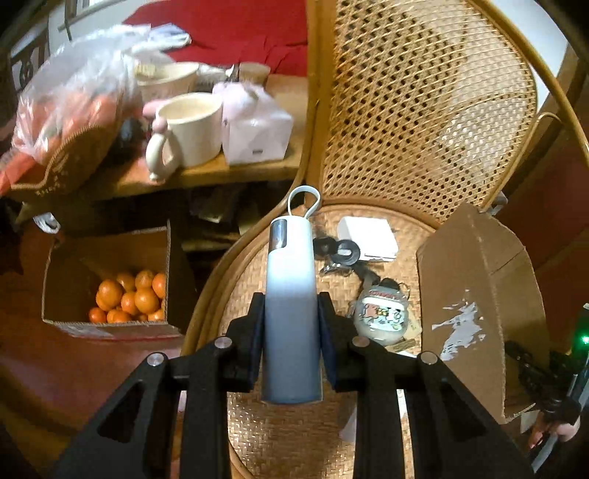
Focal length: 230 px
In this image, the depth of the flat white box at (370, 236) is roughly 256 millimeters.
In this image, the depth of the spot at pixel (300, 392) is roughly 82 millimeters.
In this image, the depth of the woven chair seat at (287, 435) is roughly 143 millimeters.
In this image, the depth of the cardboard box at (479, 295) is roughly 154 millimeters.
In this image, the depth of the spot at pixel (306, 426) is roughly 150 millimeters.
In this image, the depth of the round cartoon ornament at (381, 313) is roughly 194 millimeters.
